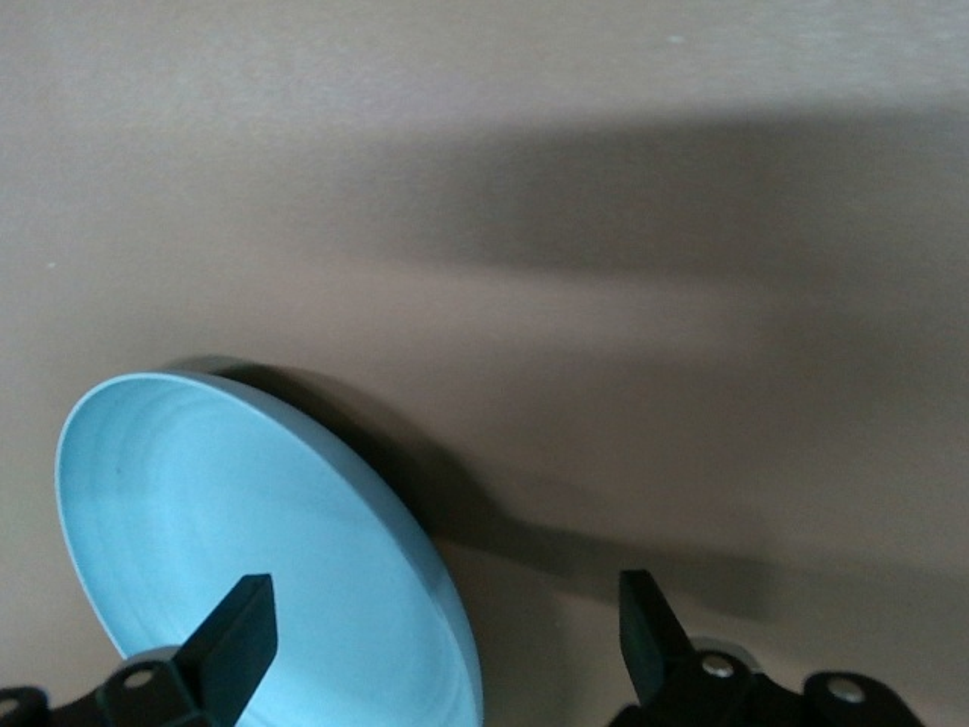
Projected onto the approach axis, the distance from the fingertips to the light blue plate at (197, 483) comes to 0.080 meters.
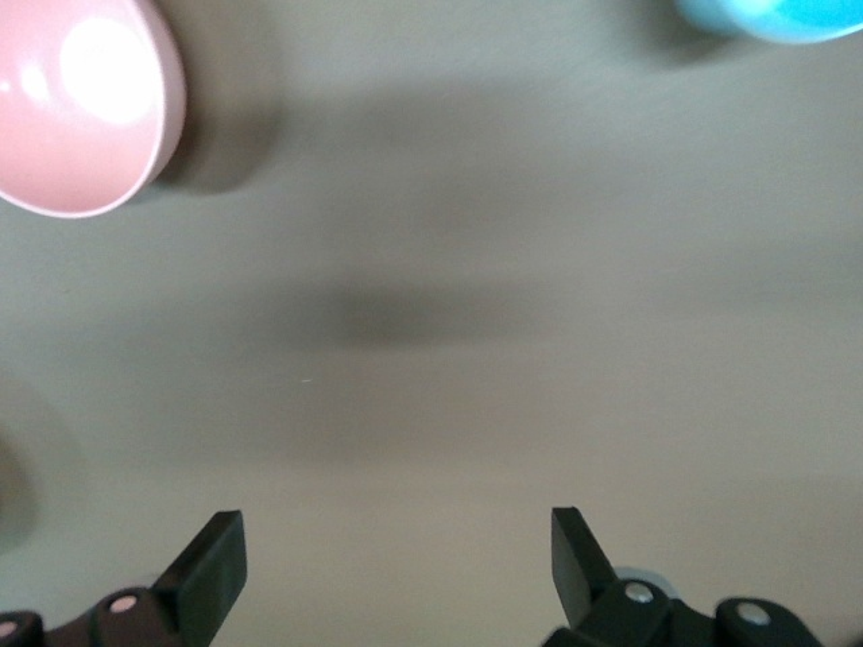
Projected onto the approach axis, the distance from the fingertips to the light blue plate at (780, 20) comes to 0.079 meters.
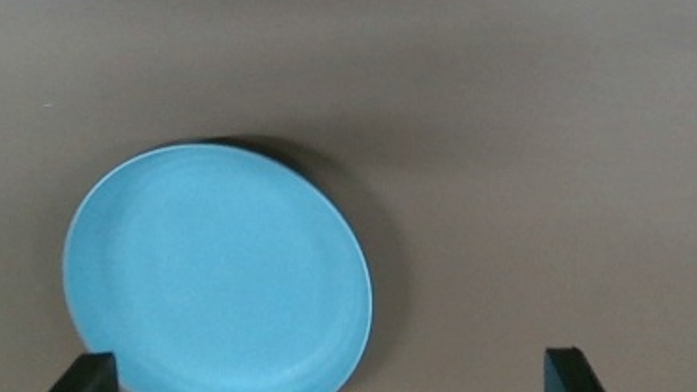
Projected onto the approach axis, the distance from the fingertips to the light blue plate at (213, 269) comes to 0.305 meters.
